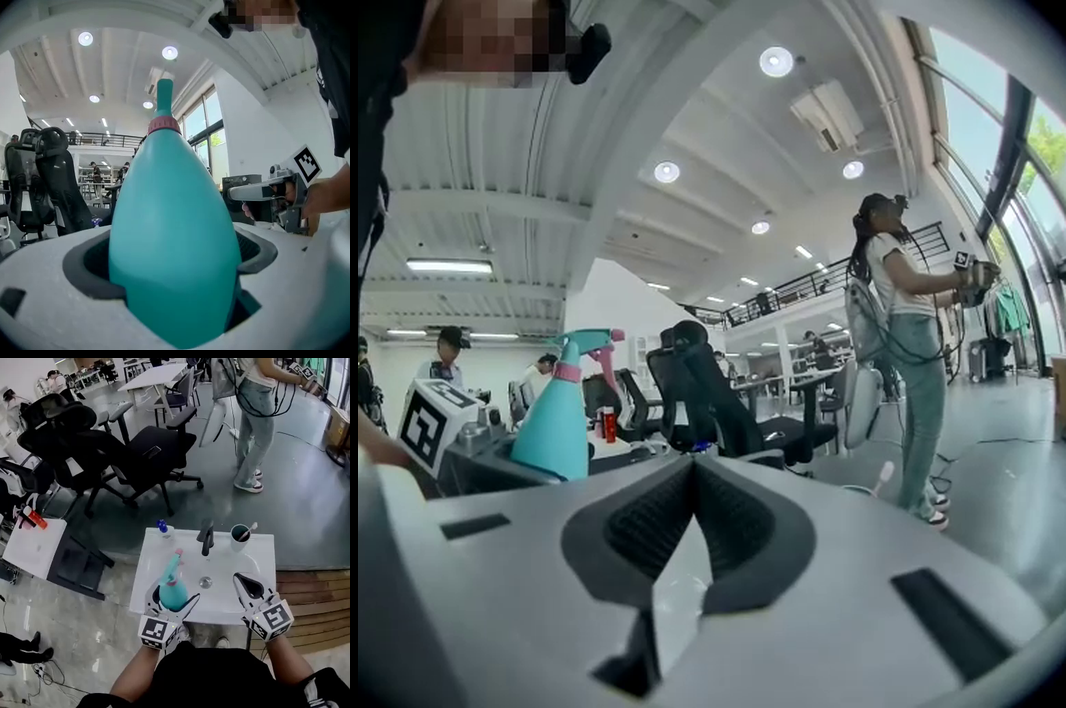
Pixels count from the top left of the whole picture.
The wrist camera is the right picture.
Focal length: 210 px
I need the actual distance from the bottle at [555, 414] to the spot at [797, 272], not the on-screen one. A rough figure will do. 769 cm.
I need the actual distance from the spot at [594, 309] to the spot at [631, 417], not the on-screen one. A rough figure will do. 229 cm.
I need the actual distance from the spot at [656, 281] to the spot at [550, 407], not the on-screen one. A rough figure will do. 779 cm.
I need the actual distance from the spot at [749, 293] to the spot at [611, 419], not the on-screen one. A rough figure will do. 727 cm.
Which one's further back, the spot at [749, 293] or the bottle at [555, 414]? The spot at [749, 293].
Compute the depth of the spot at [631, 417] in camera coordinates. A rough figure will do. 195 cm.
